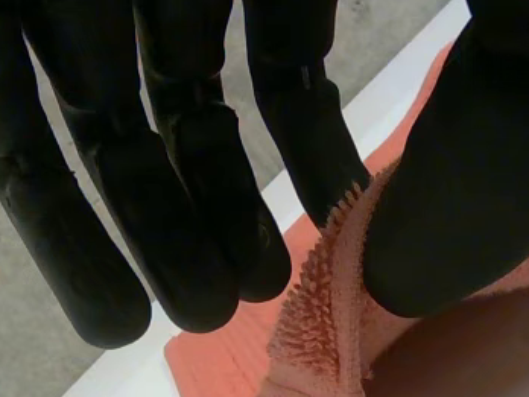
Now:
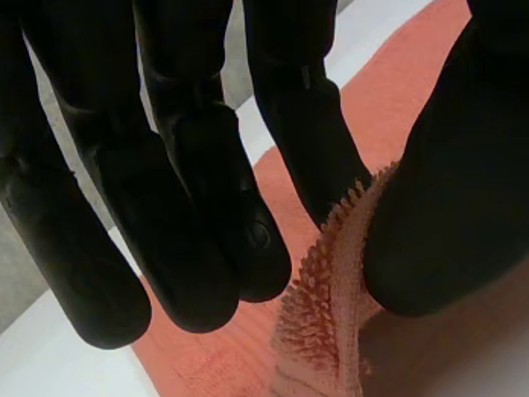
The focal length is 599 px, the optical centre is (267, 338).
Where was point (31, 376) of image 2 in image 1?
out of view
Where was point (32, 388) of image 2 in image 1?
out of view
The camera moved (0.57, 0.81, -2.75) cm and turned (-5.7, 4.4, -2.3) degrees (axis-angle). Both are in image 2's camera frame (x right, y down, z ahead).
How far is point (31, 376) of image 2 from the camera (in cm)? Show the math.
Same point in image 1: out of view, so can't triangulate
Estimated depth ≈ 50.5 cm
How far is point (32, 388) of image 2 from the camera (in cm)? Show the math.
Same point in image 1: out of view, so can't triangulate
Estimated depth ≈ 48.4 cm
